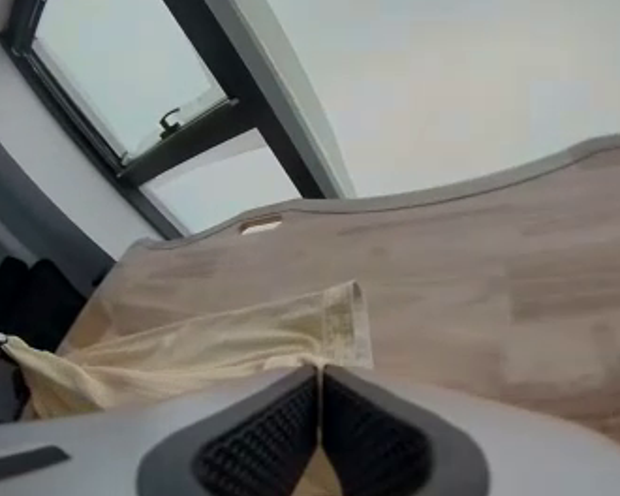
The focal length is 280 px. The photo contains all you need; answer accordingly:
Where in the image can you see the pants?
[207,354]

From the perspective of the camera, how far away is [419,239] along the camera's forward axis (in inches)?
13.39

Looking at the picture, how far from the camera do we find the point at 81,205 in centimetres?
104.1

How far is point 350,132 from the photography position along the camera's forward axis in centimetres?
75.7

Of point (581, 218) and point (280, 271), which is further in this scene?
point (280, 271)

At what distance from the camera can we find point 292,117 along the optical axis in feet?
2.363

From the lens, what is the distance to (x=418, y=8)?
45.8cm

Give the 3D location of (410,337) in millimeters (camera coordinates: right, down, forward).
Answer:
(99, 89, 267)

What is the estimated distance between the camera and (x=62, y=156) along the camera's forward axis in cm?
96.4

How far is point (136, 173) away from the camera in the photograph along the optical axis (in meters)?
1.129

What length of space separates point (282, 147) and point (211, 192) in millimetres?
504

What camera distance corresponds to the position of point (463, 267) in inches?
11.18

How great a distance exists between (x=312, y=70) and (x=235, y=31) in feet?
0.710

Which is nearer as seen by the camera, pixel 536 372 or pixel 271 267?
pixel 536 372

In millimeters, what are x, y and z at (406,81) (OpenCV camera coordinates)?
(232, -398, 592)

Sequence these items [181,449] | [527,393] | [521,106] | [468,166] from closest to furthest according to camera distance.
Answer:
[181,449] → [527,393] → [521,106] → [468,166]

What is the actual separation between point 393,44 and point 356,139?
28.6 centimetres

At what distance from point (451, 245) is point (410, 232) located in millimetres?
60
